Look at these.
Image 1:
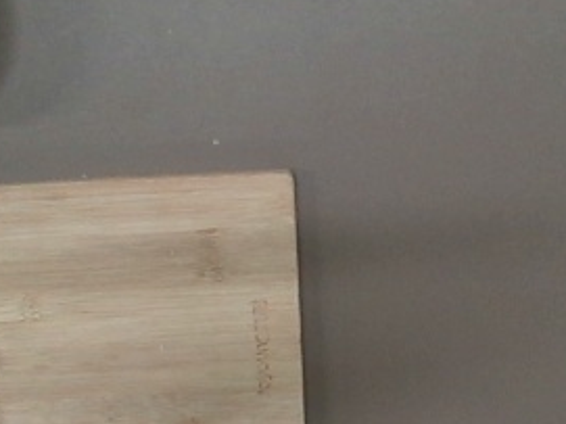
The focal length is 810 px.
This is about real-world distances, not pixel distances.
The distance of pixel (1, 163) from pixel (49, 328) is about 11 cm.
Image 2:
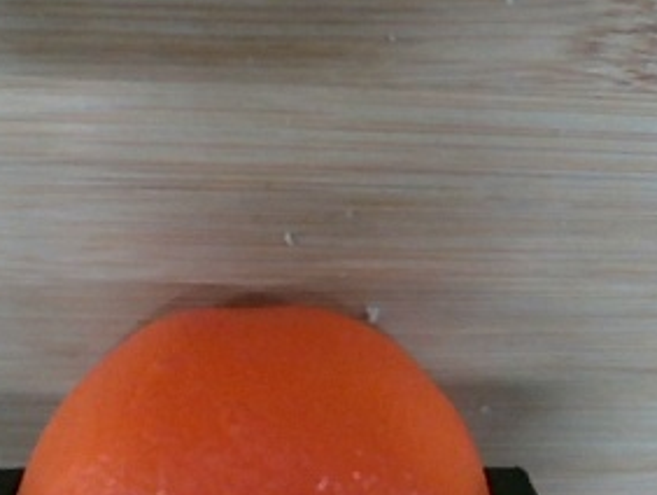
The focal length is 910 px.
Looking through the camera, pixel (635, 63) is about 14 cm away.
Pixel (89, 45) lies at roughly 13 cm from the camera.
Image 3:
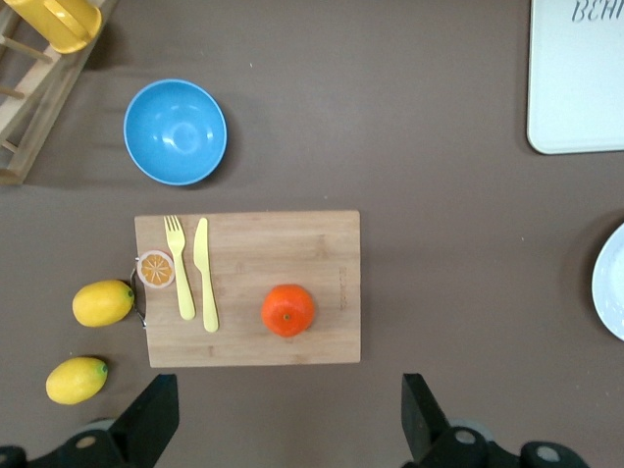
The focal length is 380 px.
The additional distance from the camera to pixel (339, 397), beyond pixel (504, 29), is 8 cm.
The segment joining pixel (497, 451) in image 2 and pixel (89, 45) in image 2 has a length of 11 cm.
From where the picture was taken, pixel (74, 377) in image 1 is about 54 cm away.
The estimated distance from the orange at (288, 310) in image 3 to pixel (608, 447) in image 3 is 60 cm.
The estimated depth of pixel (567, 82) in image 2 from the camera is 14 cm.
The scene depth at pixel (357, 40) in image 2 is 13 cm.
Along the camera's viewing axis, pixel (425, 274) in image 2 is 15 cm out.
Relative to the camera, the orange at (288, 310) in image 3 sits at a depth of 52 cm.
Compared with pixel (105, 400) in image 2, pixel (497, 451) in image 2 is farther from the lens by 4 cm.
